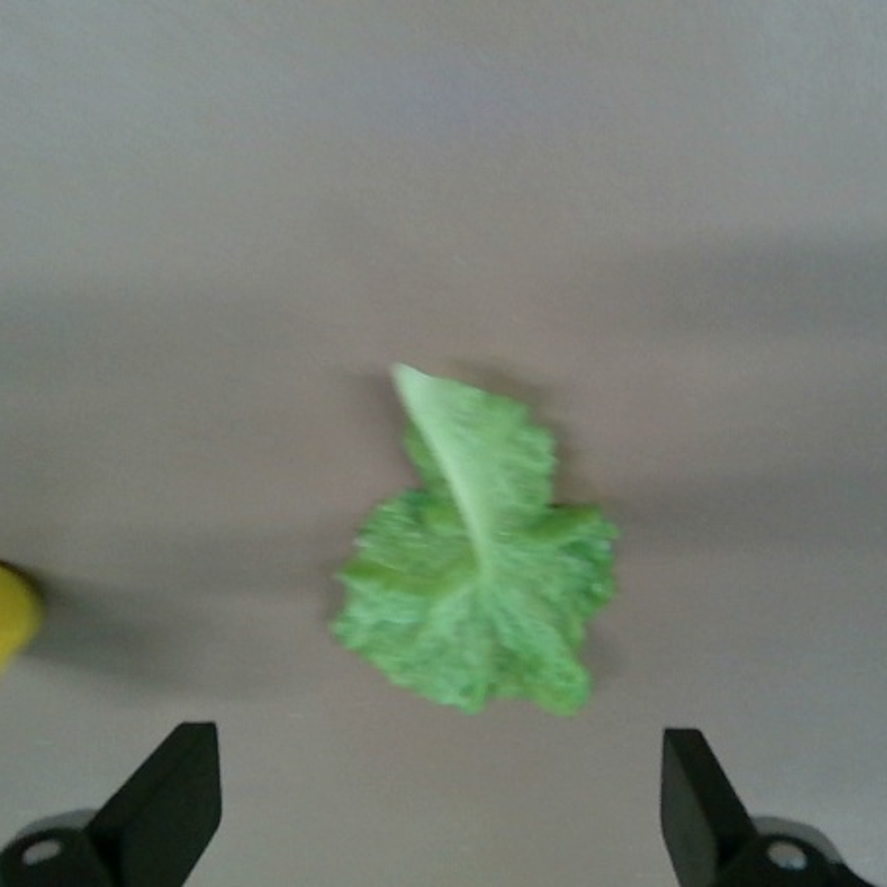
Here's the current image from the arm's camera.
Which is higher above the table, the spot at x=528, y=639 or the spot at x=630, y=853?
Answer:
The spot at x=528, y=639 is higher.
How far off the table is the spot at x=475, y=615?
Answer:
Its height is 2.0 cm.
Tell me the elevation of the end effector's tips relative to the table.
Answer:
The drop is 14.8 cm.
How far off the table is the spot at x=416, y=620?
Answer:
It's 1.8 cm up.
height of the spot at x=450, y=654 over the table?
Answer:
Its height is 1.5 cm.
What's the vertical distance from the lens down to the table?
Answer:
The camera is at 27.3 cm.
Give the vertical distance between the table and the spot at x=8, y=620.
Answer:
It's 2.1 cm up.
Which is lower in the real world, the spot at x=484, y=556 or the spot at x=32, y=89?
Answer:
It's the spot at x=32, y=89.
